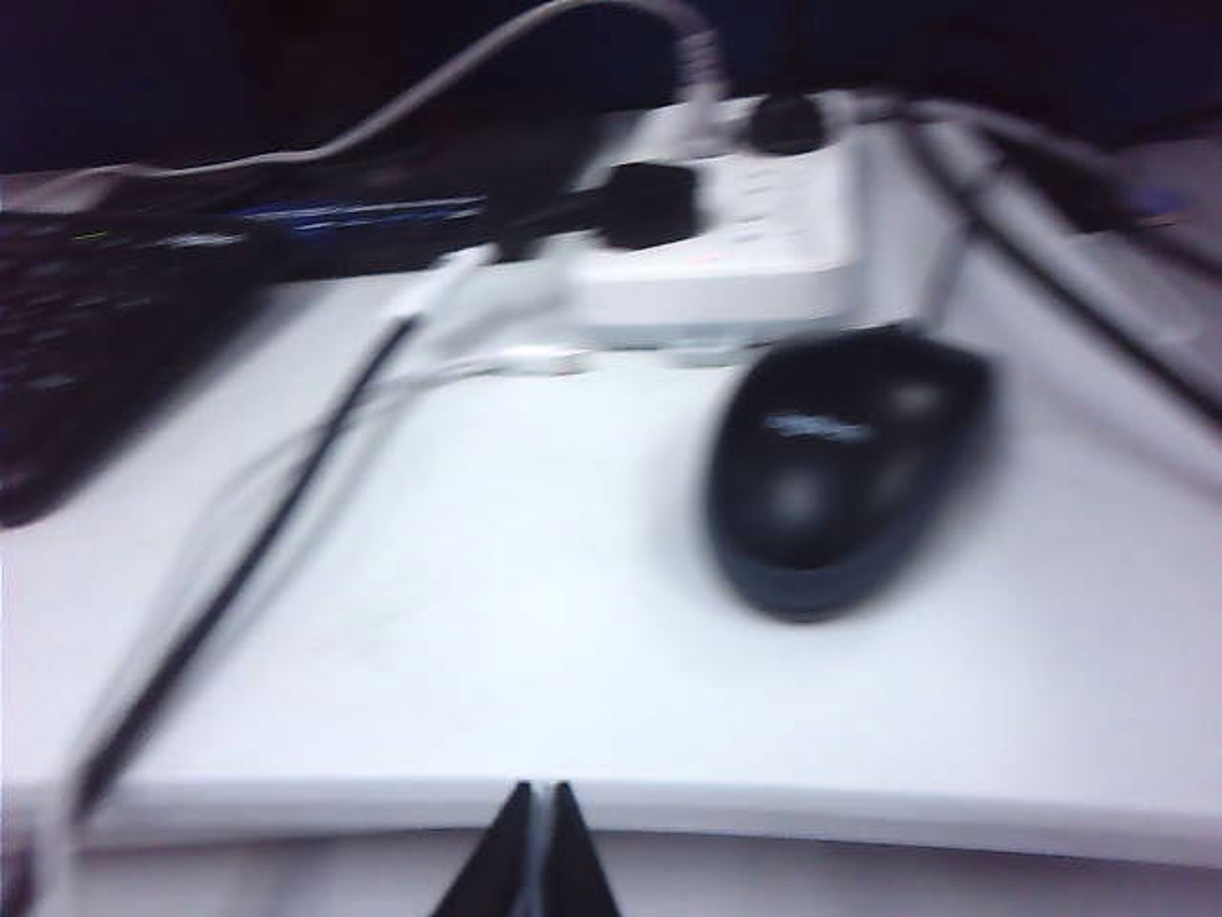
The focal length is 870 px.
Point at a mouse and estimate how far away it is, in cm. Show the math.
Location: (850, 430)
Endpoints: (728, 406), (932, 516)
Size in pixels = √((932 − 728)² + (516 − 406)²) = 232 px
True size ≈ 5.1 cm
Depth = focal length × true size / size in pixels = 870 × 5.1 / 232 = 19.1 cm
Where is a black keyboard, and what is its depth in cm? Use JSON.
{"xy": [117, 304], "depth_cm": 29.0}
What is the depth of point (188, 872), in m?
0.162
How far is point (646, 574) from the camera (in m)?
0.199
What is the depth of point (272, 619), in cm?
20.3
